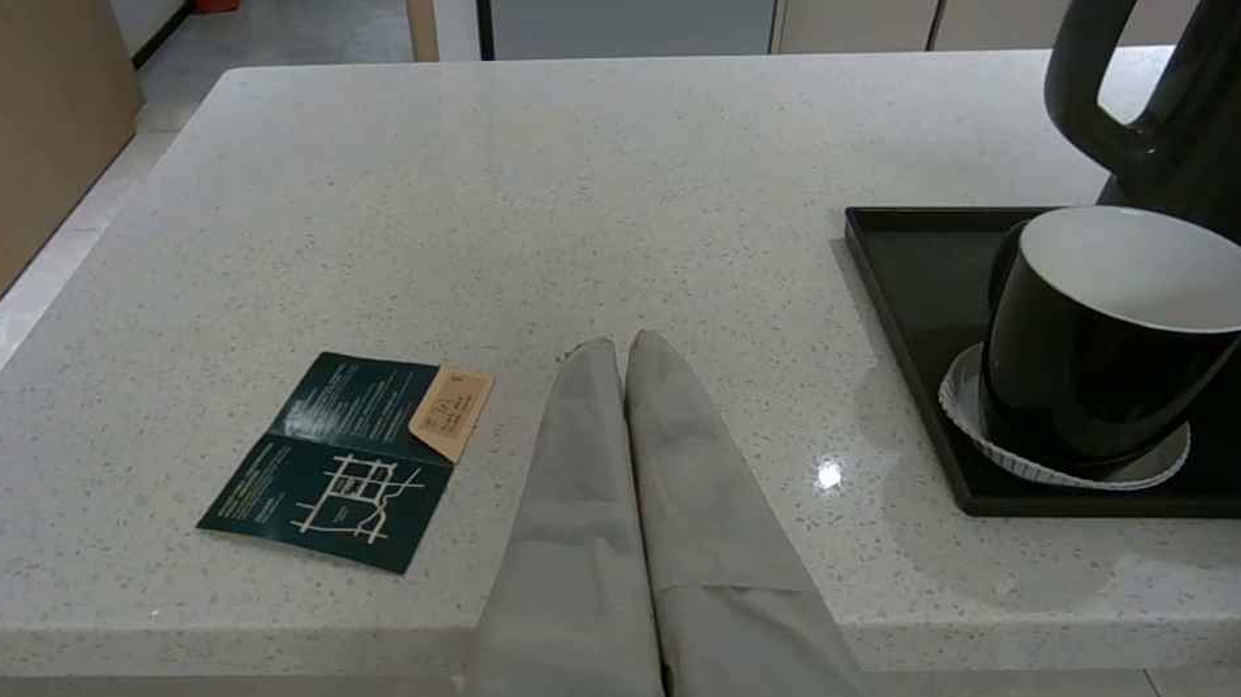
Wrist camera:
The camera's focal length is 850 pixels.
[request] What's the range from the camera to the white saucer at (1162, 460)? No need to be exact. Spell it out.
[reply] thirty-six centimetres
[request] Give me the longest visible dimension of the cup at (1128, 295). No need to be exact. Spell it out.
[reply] twelve centimetres
